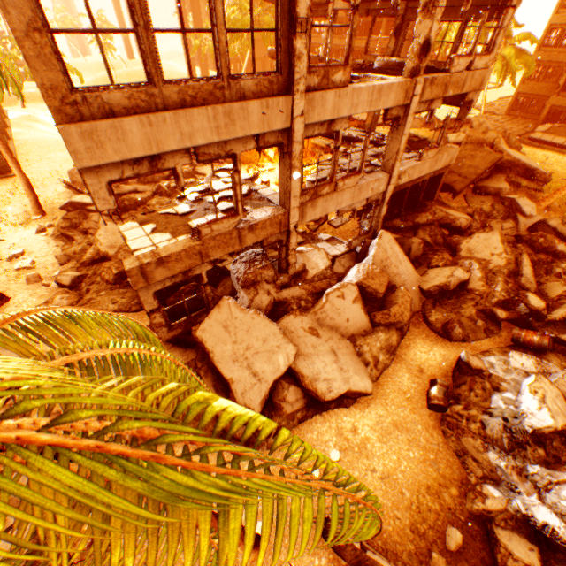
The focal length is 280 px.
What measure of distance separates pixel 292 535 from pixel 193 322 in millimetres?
7795

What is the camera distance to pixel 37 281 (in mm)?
11734

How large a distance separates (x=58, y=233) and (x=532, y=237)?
2155cm

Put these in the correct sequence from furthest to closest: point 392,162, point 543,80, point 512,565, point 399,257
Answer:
1. point 543,80
2. point 399,257
3. point 392,162
4. point 512,565

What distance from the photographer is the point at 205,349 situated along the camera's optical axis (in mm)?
7848

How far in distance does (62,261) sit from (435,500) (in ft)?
52.3

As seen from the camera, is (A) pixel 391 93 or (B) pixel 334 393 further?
(A) pixel 391 93

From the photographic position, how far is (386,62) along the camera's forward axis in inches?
411

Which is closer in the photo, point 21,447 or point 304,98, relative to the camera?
point 21,447

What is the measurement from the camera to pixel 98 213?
568 inches

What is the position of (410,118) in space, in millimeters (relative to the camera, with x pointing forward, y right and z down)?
(9797, 4424, -5679)

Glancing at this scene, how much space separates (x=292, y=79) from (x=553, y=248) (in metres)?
12.2

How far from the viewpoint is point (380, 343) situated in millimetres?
9516

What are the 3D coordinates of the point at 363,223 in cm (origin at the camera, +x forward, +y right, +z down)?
(1432, 405, -302)

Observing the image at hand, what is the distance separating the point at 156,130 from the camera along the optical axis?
544cm

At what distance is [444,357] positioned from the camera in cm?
953

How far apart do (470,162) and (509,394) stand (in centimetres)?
1401

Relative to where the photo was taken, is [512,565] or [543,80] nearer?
[512,565]

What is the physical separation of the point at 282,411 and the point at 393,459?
3065 mm

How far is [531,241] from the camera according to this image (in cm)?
1166

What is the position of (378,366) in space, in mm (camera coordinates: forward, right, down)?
(9188, 3115, 2713)

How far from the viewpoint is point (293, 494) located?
101 centimetres

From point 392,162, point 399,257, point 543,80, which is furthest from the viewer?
point 543,80
